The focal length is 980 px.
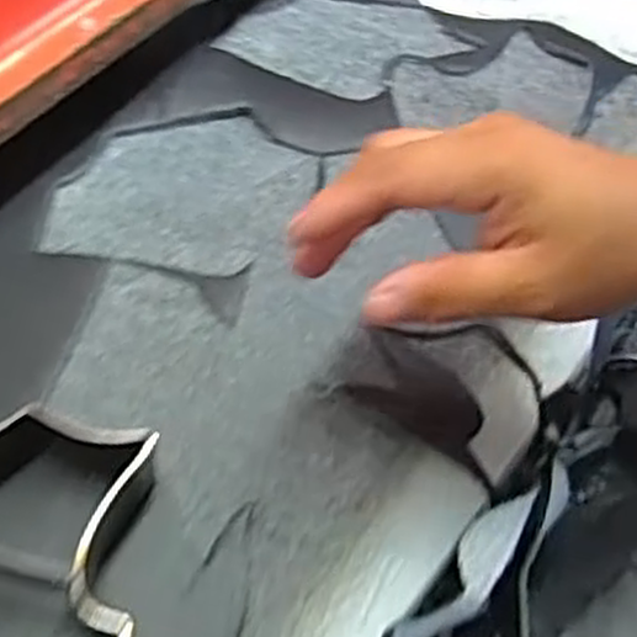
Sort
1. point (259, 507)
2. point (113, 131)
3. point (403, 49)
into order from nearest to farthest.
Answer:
point (259, 507), point (113, 131), point (403, 49)

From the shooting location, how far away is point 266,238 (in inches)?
19.17

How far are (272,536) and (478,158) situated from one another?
171 millimetres

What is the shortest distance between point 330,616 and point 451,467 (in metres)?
0.077

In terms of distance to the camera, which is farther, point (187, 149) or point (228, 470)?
point (187, 149)

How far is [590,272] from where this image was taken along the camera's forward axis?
33.8 centimetres

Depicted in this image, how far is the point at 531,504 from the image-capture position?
40.7 centimetres

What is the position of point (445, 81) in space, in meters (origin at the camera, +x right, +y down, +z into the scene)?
(0.073, -0.138, 0.560)

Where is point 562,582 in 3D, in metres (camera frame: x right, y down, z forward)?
(0.099, 0.106, 0.434)

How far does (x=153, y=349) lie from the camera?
17.57 inches

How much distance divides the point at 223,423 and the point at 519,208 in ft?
0.538

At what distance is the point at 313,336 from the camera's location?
1.489 ft

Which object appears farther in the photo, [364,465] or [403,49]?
[403,49]

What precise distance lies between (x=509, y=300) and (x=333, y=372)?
120mm

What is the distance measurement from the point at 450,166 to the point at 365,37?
0.897ft

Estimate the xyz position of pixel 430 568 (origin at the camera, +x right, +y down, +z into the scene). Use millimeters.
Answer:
(42, 94, 399)

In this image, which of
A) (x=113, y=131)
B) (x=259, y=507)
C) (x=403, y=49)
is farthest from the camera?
(x=403, y=49)

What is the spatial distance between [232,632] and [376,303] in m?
0.135

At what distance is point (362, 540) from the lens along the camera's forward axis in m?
0.403

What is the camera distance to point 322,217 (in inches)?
13.55

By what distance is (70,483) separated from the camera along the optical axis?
1.346 feet

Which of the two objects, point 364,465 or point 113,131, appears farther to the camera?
point 113,131

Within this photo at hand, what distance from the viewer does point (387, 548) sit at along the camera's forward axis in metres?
0.401
